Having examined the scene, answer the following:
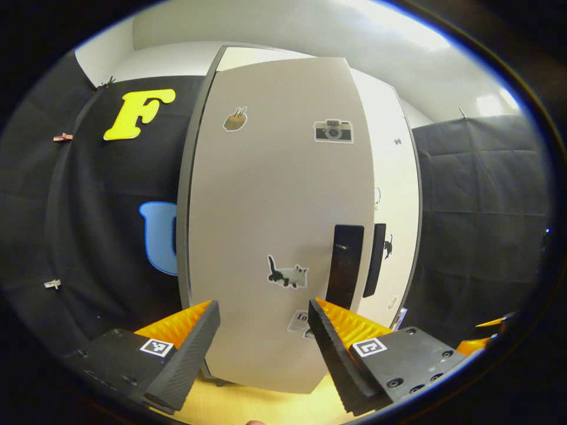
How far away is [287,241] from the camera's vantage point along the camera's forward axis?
0.215 m

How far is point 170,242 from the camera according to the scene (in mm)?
581

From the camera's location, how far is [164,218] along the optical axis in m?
0.577

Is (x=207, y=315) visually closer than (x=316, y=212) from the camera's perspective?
Yes

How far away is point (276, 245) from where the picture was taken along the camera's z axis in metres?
0.219

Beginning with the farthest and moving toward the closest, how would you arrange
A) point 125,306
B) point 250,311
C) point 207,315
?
point 125,306 → point 250,311 → point 207,315

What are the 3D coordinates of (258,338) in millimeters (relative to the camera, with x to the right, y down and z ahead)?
(-31, 215, 223)

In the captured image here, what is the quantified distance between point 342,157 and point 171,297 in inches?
29.49

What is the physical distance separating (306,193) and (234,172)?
0.099 metres

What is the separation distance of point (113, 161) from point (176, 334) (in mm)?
772

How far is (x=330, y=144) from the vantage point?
202 millimetres

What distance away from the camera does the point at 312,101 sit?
0.208m

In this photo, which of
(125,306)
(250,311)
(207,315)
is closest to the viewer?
(207,315)

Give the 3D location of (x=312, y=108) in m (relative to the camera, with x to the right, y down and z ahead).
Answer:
(0.041, -0.151, 0.208)

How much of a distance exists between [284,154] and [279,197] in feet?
0.197

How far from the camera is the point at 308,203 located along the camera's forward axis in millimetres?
209

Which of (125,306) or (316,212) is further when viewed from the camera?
(125,306)

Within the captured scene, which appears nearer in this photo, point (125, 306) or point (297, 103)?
point (297, 103)

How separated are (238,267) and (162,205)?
0.520m

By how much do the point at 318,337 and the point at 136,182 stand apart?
2.420 feet

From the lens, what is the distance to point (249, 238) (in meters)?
0.228

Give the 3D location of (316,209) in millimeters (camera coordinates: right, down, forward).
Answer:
(37, -3, 207)

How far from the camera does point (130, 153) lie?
1.687ft
